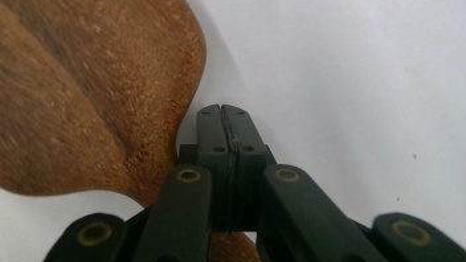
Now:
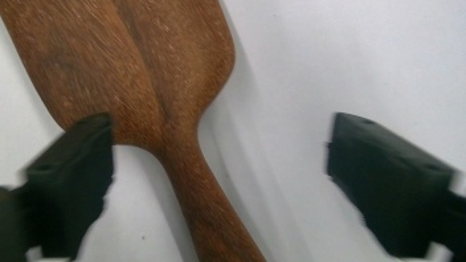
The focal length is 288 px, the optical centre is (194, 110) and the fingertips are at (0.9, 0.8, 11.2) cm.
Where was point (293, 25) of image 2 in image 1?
[285, 2]
